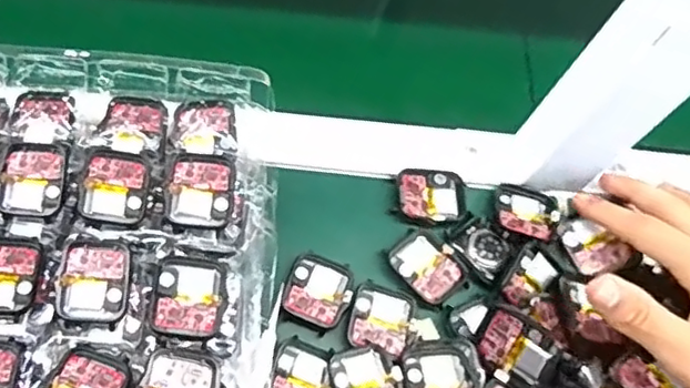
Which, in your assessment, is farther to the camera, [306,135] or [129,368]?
[306,135]

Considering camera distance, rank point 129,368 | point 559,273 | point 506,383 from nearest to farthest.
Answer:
point 129,368
point 506,383
point 559,273

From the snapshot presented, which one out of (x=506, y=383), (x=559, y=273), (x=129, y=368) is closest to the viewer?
(x=129, y=368)

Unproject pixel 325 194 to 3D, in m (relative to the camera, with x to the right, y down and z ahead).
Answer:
(-0.015, 0.000, 0.442)

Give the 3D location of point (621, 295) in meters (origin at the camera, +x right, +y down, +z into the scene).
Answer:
(0.137, 0.052, 0.382)

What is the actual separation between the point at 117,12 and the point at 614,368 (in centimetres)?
40.8

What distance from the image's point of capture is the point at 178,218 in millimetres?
349

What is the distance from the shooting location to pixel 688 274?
1.318 feet

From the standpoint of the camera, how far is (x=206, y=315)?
1.063 ft

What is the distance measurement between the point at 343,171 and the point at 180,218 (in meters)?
0.14

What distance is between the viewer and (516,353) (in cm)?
39.4

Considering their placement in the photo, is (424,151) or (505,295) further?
(424,151)

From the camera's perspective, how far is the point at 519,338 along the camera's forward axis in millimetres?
394

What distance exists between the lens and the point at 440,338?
1.345 feet

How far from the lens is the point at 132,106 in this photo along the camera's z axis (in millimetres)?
383

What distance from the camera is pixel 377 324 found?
0.41 metres

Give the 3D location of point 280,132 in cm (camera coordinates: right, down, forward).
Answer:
(-4.6, -4.2, 45.0)

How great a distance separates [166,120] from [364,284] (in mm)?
157

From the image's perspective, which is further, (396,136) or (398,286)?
(396,136)

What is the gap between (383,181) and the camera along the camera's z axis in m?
0.46

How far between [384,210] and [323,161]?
5.1 cm

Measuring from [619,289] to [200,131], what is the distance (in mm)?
240

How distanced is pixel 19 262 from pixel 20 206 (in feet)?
0.11
